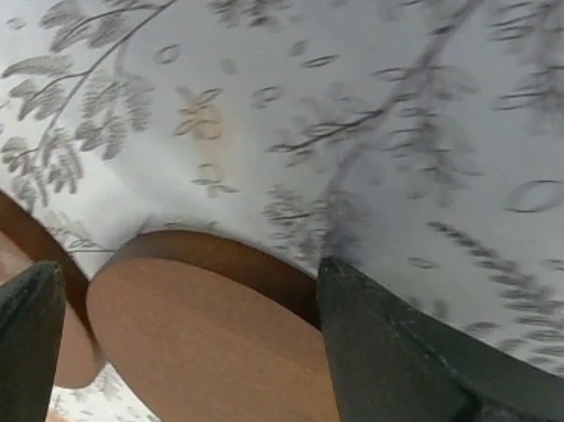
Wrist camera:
Prompt: Say the depth of the spot at <139, 273>. I need it in meters. Tell me briefly.
Response: Roughly 0.176 m from the viewpoint.

Prompt: Compare the depth of the spot at <17, 322> and the spot at <55, 334>; which is closer to the camera? Tell me briefly.
Response: The spot at <17, 322>, it seems.

Prompt: Need depth of the spot at <34, 182> from the camera. I need it in meters. Tell me briefly.
Response: Roughly 0.193 m from the viewpoint.

Prompt: I'd like the distance from the camera to the spot at <513, 380>. I need it in meters. Tell me briefly.
Response: 0.083 m, roughly.

Prompt: Judge whether the spot at <456, 403> lies more than 0.04 m away from the camera. Return a boolean.
Response: true

Prompt: Work out how far the spot at <266, 381> is from the camera's viewpoint. I need it in meters. Tell me briefly.
Response: Roughly 0.178 m.

Prompt: The spot at <17, 322> to the spot at <34, 182>, how far (meters)? Tell me briefly.
Response: About 0.098 m.

